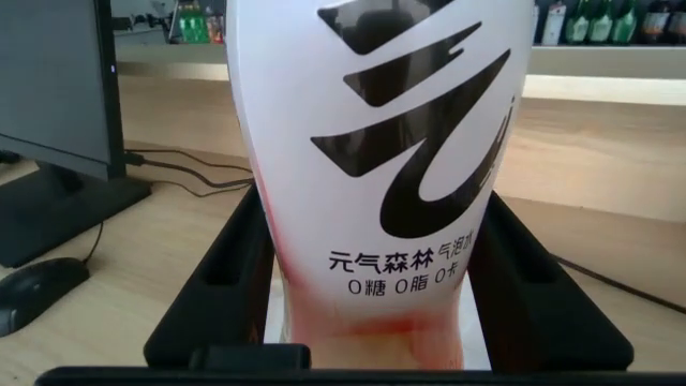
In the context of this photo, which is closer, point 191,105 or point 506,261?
point 506,261

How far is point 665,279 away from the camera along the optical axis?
0.284 metres

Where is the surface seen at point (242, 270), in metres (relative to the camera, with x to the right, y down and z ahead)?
(-0.024, 0.019, 0.085)

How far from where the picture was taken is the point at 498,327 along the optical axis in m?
0.087

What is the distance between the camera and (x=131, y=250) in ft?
1.093

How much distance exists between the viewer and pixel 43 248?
337mm

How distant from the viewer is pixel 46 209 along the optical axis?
386mm

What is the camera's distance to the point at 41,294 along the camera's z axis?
278mm

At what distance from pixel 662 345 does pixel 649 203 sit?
0.170m

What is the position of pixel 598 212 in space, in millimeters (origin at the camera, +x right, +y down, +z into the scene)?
(270, 20, 365)

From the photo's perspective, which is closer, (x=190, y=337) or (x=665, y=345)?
(x=190, y=337)

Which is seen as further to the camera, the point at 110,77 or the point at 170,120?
the point at 170,120

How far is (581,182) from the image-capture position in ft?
1.186

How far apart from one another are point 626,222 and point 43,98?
588 mm

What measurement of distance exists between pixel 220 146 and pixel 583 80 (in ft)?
1.503

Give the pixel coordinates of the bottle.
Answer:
[391,161]

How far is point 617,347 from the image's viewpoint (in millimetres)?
65

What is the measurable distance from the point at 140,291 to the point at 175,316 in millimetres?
261
